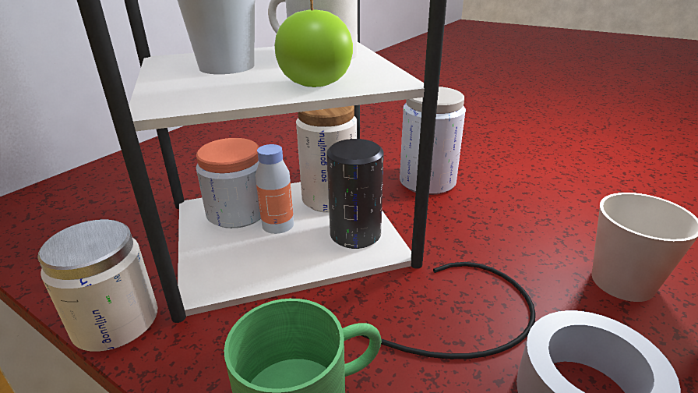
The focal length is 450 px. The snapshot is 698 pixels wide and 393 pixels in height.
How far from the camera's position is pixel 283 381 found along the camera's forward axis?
0.396 m

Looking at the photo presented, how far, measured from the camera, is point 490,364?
413 mm

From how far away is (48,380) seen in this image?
84.2 centimetres

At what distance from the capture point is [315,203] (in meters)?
0.615

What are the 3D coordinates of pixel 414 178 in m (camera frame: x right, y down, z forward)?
(0.098, -0.026, 0.670)

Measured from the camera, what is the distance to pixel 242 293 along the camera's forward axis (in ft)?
1.595

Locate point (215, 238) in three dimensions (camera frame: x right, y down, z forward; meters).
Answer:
(-0.172, 0.054, 0.575)

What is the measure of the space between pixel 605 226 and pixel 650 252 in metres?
0.046

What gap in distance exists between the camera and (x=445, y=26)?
186.1 centimetres

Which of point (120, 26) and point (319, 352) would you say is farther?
point (120, 26)

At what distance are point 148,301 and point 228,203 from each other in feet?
0.532

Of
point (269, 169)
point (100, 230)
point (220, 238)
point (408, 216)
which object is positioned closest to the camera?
point (100, 230)

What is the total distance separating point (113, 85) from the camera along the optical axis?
336mm

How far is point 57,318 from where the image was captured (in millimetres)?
470

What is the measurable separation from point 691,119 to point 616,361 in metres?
0.787

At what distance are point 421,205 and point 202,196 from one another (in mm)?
286

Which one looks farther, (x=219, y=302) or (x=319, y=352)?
(x=219, y=302)
